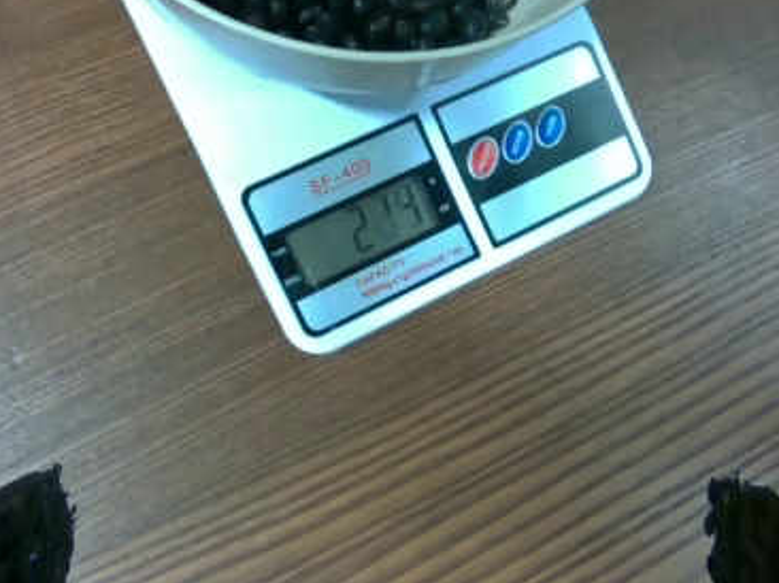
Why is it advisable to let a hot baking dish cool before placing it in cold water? A sudden change in temperature may cause the dish to crack or warp.
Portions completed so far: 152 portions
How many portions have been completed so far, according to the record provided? 152 portions
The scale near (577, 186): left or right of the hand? right
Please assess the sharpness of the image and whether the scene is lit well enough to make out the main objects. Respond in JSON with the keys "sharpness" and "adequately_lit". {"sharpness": "slightly blurry", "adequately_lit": true}
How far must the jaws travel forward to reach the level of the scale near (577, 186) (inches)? approximately 6.9 inches
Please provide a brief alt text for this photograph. Bowl of dark beans on a digital scale
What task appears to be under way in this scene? Weighing the contents of a bowl
